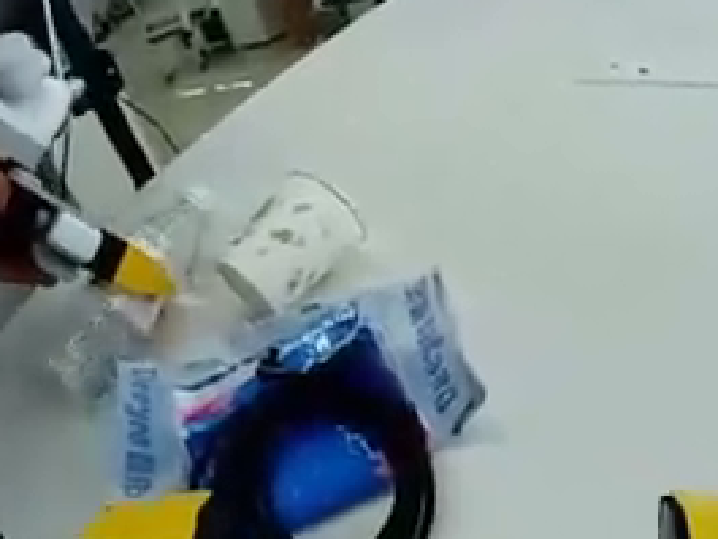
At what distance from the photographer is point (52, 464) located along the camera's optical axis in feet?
1.079

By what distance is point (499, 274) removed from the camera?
334 mm

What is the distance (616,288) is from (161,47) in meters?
4.824

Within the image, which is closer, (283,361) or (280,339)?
(283,361)

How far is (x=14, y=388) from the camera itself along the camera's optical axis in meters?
0.410

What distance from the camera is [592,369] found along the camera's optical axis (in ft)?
0.854

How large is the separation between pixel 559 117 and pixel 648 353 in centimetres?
26.5

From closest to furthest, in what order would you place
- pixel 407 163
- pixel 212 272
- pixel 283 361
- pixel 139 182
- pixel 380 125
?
pixel 283 361 < pixel 212 272 < pixel 407 163 < pixel 380 125 < pixel 139 182

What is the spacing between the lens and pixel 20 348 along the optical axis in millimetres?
456

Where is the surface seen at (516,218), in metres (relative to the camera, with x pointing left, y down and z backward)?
(-0.104, -0.034, -0.369)

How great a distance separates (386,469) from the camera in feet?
0.815

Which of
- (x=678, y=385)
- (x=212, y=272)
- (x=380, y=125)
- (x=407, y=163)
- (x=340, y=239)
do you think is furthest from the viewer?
(x=380, y=125)

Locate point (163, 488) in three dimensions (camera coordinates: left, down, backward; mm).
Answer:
(106, 117, -279)

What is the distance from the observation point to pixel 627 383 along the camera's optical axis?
0.247 m

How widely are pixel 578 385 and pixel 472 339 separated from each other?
66 millimetres

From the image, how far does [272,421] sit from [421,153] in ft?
0.952

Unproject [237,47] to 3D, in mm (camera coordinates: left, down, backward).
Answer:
(1005, -1756, -4276)

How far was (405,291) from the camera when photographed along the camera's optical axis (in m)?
0.326

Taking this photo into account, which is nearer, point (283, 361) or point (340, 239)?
point (283, 361)

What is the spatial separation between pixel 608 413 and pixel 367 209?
25.2 centimetres

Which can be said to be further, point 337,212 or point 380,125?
point 380,125

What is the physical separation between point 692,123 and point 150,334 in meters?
0.446

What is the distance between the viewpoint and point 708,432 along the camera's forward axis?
0.689 feet
